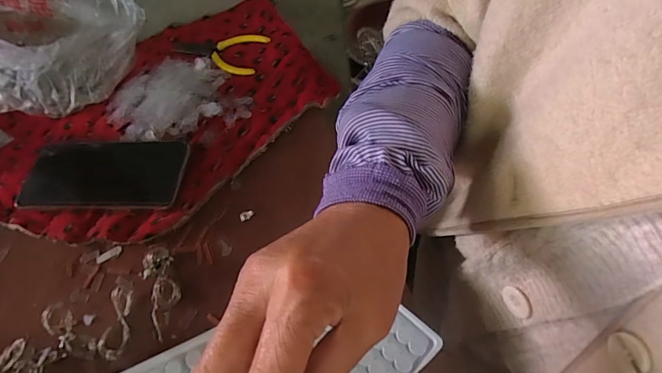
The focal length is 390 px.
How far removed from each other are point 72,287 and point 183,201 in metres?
0.12

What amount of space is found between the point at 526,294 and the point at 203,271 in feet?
0.86

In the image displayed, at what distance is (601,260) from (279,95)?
0.33 meters

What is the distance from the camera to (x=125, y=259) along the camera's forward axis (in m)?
0.36

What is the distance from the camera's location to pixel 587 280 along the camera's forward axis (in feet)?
0.76

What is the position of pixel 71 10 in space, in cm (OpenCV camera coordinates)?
(-29.2, -19.7, 43.8)

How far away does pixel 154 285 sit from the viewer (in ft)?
1.10

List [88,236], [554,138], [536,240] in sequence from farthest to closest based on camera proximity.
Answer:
[88,236] → [536,240] → [554,138]

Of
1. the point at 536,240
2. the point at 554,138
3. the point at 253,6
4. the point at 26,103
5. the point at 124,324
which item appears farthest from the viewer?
the point at 253,6

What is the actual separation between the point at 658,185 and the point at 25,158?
55.1cm

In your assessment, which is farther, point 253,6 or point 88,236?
point 253,6

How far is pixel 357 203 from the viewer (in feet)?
0.71

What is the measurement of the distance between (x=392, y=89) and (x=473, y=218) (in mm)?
112

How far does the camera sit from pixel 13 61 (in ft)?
1.27

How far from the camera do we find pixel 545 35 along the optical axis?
22.9 centimetres

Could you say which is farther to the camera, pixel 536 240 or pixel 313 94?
pixel 313 94

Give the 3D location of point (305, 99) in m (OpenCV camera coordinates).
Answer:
(-0.027, -0.093, 0.414)

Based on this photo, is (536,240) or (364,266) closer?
(364,266)

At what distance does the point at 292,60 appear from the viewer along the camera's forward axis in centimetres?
44.6

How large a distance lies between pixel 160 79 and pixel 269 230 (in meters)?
0.23

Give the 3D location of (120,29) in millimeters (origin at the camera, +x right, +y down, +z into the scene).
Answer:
(-230, -172, 427)

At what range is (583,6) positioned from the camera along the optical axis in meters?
0.21

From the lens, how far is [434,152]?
0.24 m
